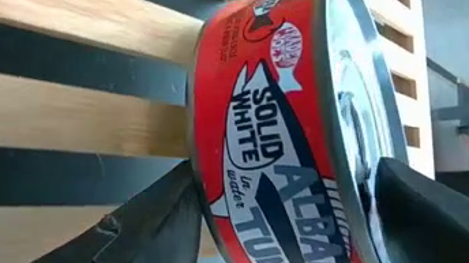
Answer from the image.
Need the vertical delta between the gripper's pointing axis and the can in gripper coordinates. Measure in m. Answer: Up by 0.023 meters.
